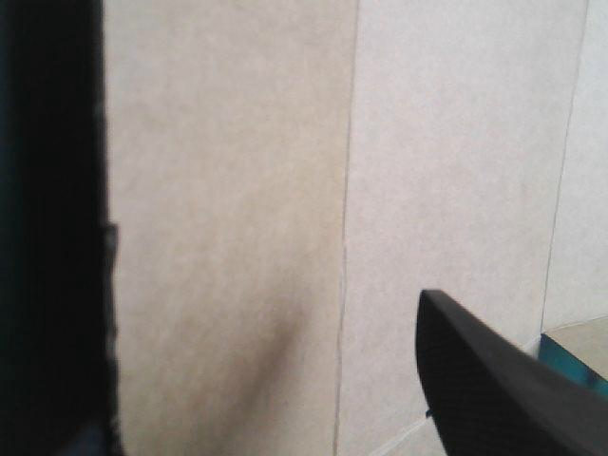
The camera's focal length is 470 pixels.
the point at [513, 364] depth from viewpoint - 8.2 centimetres
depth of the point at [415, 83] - 17.7 centimetres
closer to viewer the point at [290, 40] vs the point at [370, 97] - the point at [290, 40]
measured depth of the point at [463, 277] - 22.7 centimetres
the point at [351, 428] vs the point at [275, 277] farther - the point at [351, 428]
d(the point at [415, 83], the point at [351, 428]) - 13.8 centimetres
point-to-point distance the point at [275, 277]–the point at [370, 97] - 7.0 centimetres
